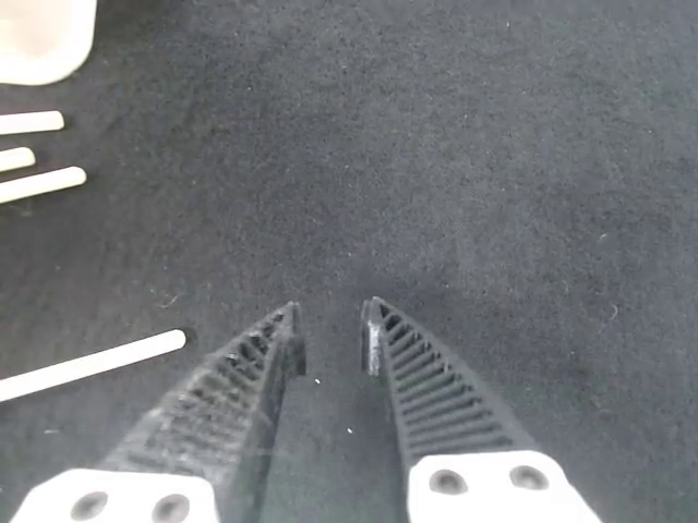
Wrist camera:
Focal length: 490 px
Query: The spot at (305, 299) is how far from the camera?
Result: 16.1 cm.
